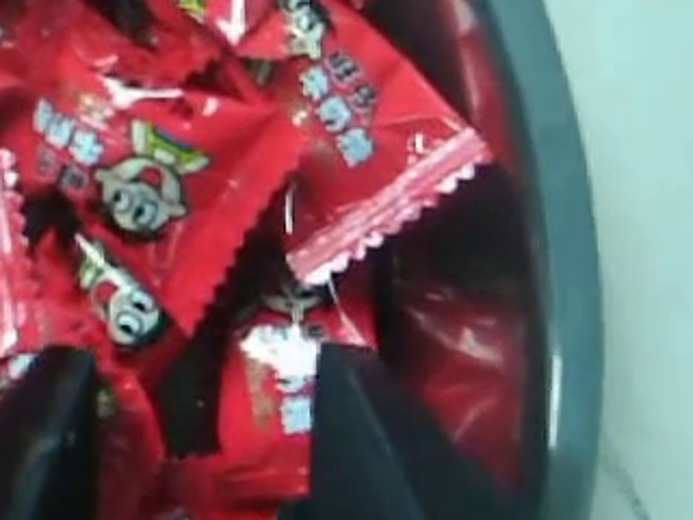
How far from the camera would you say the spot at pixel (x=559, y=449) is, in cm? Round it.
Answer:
14 centimeters
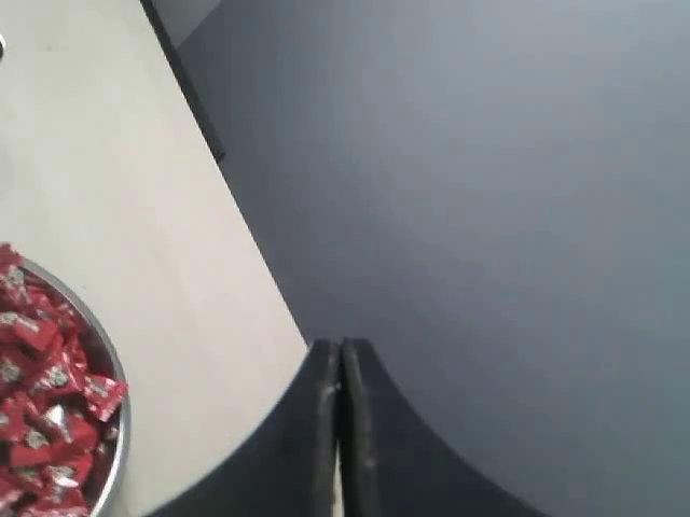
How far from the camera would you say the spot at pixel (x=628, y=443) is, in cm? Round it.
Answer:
73 centimeters
